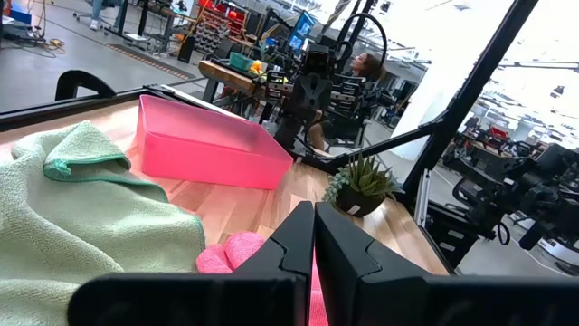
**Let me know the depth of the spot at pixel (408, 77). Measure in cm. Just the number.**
366.0

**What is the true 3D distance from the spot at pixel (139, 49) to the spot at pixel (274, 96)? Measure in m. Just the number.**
4.568

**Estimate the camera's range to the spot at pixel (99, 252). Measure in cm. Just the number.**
23.7

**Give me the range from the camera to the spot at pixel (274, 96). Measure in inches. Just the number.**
28.7

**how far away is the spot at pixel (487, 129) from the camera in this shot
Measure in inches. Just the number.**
143.9

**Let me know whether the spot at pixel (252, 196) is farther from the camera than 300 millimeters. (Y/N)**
Y.

